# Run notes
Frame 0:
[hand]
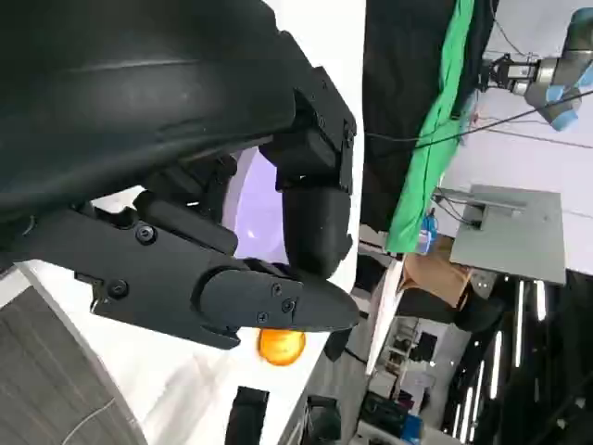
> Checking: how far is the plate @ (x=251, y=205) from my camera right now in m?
Approximately 0.37 m.
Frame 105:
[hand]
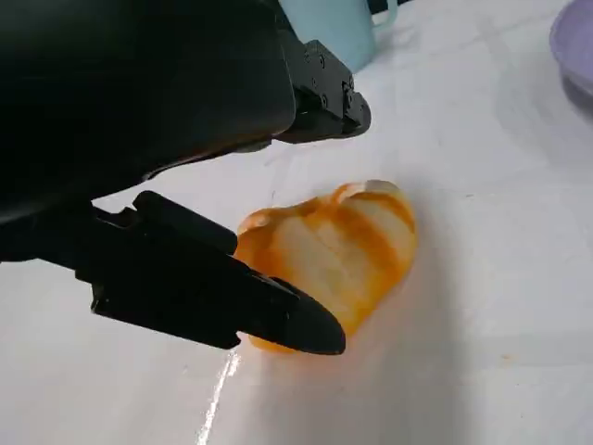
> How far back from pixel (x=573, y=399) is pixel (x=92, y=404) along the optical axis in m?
Depth difference is 0.11 m.
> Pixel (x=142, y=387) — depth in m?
Maybe 0.22 m.
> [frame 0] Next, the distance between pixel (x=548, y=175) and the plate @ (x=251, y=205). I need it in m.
It comes to 2.17 m.
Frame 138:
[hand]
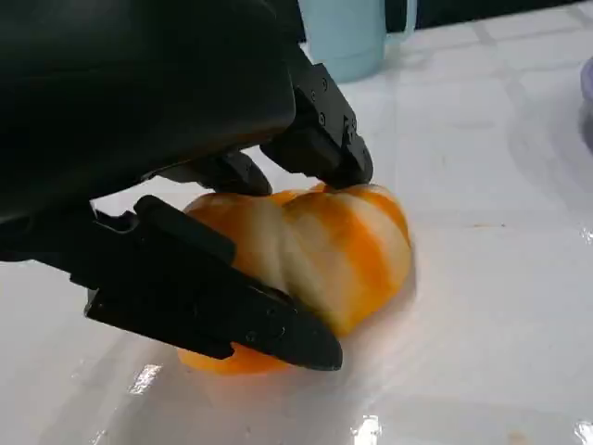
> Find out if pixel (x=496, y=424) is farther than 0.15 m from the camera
Nope.
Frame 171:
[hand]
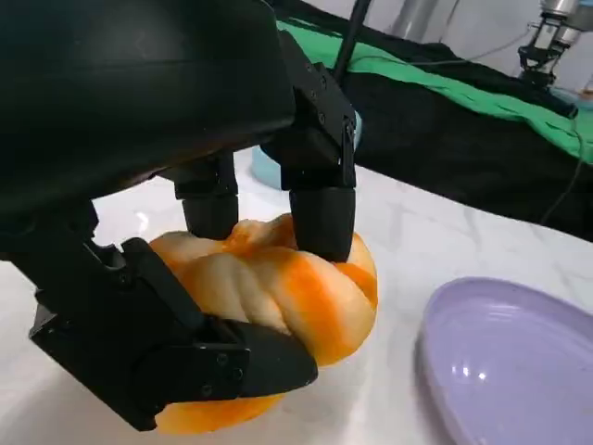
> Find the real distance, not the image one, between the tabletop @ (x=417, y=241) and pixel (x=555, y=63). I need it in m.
Approximately 1.01 m.
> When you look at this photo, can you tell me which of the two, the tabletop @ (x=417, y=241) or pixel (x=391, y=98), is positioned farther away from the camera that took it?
Pixel (x=391, y=98) is further away.
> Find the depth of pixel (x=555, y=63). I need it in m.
Estimated at 1.02 m.
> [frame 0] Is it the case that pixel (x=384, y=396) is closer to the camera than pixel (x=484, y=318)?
Nope.
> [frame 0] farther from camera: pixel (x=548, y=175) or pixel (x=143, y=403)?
Farther: pixel (x=548, y=175)
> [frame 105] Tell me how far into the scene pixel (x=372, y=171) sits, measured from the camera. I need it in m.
That's 0.26 m.
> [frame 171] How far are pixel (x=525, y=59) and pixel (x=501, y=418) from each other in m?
Just about 1.08 m.
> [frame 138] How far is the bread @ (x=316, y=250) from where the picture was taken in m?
0.13 m from the camera.
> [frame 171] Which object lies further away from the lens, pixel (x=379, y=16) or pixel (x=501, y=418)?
Pixel (x=379, y=16) is the farther one.
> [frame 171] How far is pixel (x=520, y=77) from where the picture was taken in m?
1.03 m from the camera.
